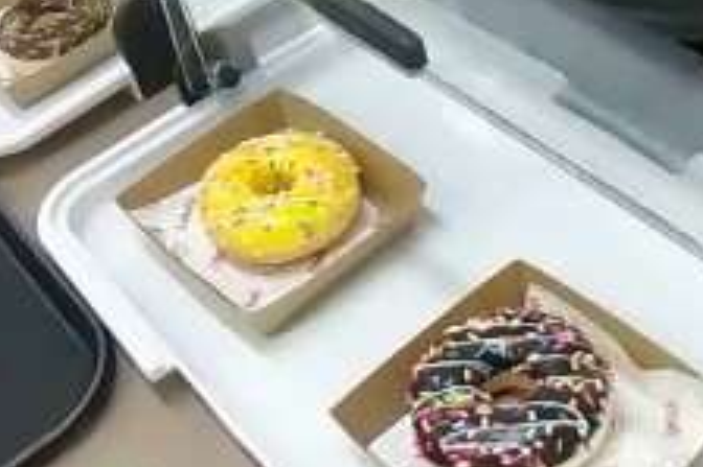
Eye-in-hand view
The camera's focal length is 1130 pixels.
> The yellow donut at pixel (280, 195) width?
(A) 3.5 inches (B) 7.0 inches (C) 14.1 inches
A
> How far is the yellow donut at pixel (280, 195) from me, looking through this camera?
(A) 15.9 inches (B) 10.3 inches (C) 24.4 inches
C
